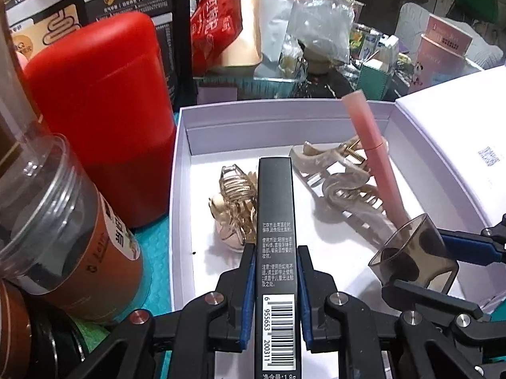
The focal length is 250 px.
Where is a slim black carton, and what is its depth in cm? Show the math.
Pixel: (277, 237)
Edges: (255, 274), (296, 274)
Span in pixels = 296 - 255 = 41 px
Real span ≈ 1.7 cm
Depth = focal length * real span / span in pixels = 250 * 1.7 / 41 = 10.4 cm
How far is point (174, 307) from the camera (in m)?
0.10
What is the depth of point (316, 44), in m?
0.29
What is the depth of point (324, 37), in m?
0.28
